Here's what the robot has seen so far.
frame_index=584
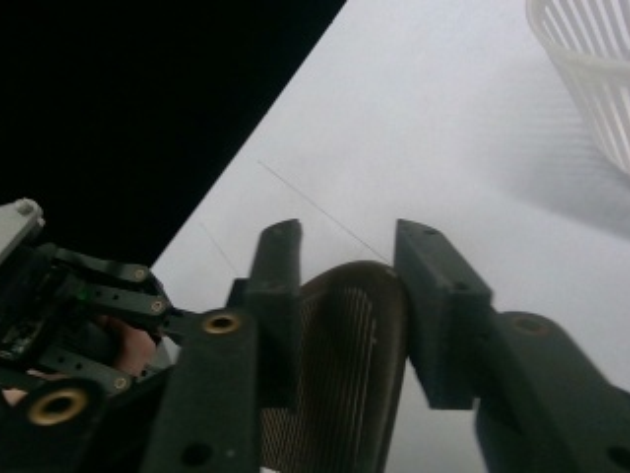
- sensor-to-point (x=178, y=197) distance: 46 inches
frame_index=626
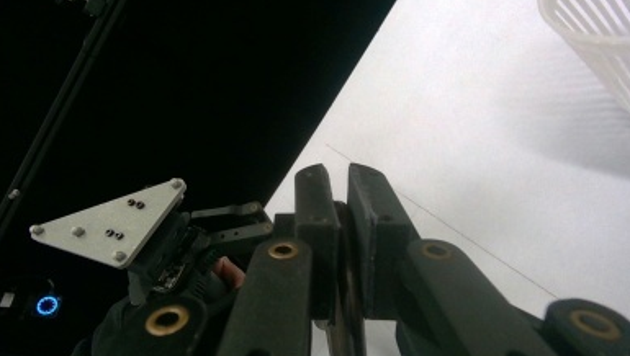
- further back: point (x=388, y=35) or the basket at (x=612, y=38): point (x=388, y=35)
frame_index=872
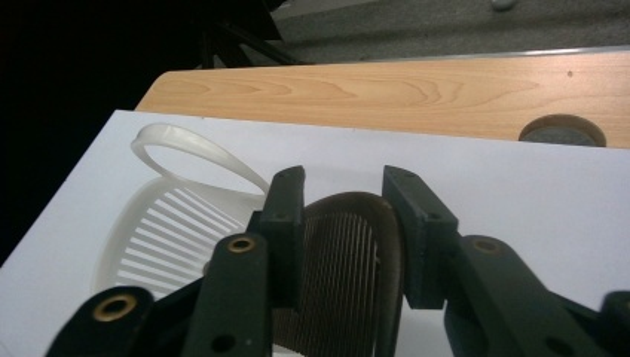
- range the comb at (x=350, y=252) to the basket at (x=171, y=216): 7 inches
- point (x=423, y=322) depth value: 7 inches
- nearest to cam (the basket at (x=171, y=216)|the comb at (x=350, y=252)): the comb
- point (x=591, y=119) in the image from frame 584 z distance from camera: 7 inches
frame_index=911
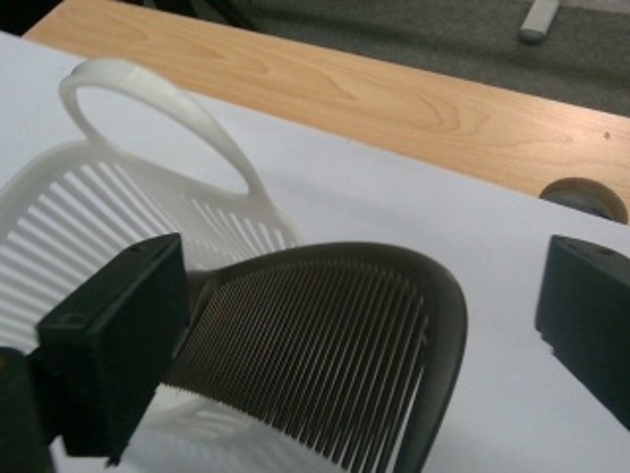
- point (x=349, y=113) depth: 13 inches
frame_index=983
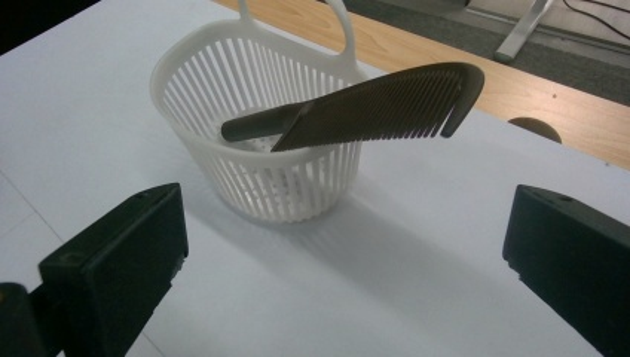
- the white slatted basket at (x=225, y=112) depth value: 11 inches
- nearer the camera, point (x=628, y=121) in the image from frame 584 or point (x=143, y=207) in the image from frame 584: point (x=628, y=121) in the image from frame 584
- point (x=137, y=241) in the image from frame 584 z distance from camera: 45 inches
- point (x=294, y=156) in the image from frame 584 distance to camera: 16 inches
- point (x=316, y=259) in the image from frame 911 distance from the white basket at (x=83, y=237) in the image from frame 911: 6 inches
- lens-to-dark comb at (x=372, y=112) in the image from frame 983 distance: 6 inches
